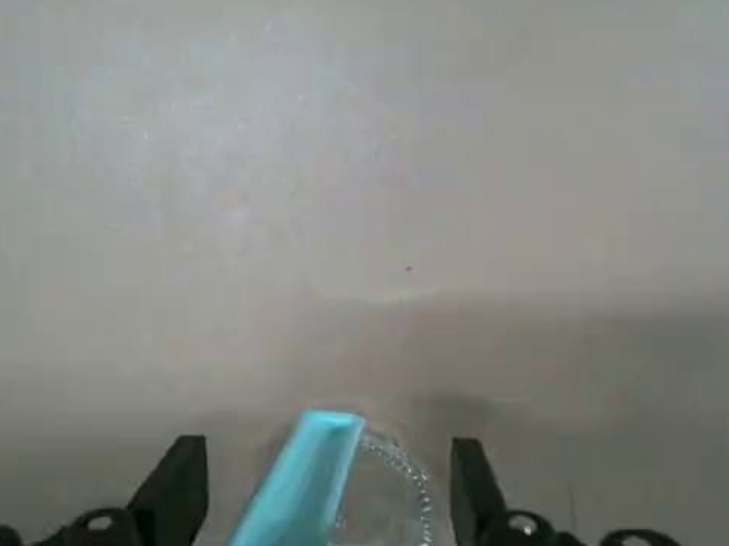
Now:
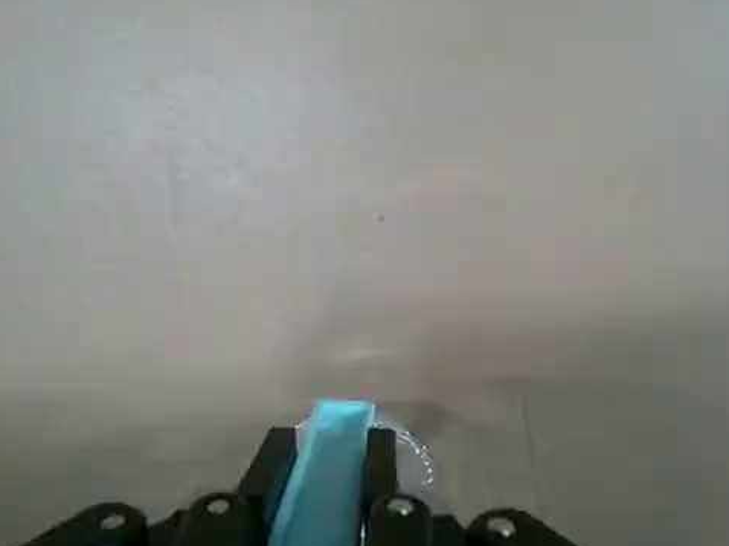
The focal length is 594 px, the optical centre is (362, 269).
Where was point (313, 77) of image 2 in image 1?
[334, 100]
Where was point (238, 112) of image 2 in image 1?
[246, 138]
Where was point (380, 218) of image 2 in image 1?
[407, 268]
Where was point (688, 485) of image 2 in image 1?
out of view
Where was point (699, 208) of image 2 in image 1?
out of view
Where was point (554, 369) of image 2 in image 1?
[607, 453]
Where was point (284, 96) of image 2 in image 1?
[300, 122]
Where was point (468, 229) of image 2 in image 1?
[512, 285]
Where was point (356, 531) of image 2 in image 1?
moved
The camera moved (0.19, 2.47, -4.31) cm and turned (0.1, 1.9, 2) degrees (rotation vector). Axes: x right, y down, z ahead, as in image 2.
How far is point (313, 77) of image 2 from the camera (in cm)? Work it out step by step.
Same point in image 1: (334, 100)
Lens distortion: small
Without the rotation = (334, 100) rotated by (-0.1, -1.9, -2) degrees = (308, 102)
Disparity in y = 102 − 77 = 25 px
Pixels from centre = 102 − 269 = -167 px
Depth = (focal length × move down − pixels from centre × move ahead) ÷ disparity = (594 × 2.47 − (-167) × (-4.31)) ÷ 25 = (1467.18 − 719.77) ÷ 25 = 747.41 ÷ 25 = 29.9 cm
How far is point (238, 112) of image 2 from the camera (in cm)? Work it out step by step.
Same point in image 1: (246, 138)
Lens distortion: small
Without the rotation = (246, 138) rotated by (-0.1, -1.9, -2) degrees = (221, 143)
Disparity in y = 143 − 112 = 31 px
Pixels from centre = 143 − 269 = -126 px
Depth = (focal length × move down − pixels from centre × move ahead) ÷ disparity = (594 × 2.47 − (-126) × (-4.31)) ÷ 31 = (1467.18 − 543.06) ÷ 31 = 924.12 ÷ 31 = 29.8 cm
